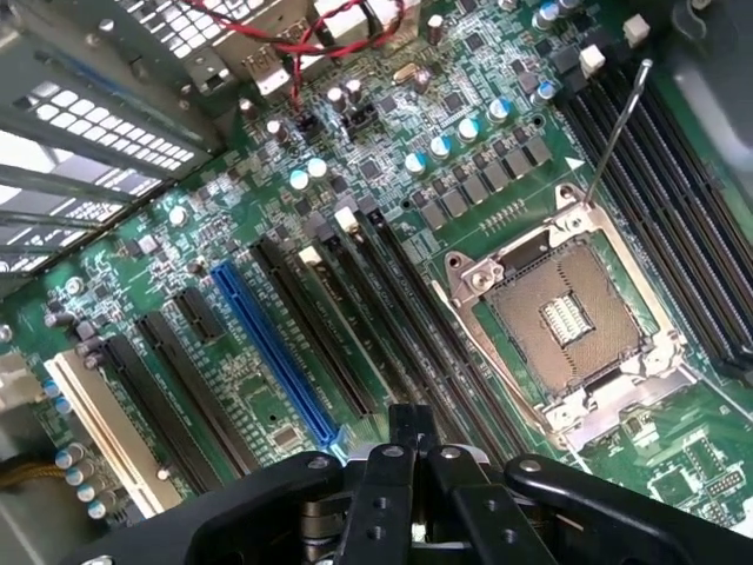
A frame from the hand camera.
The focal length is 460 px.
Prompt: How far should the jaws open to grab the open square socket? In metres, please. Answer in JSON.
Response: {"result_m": 0.077}

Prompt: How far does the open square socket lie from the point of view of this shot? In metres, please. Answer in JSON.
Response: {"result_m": 0.202}

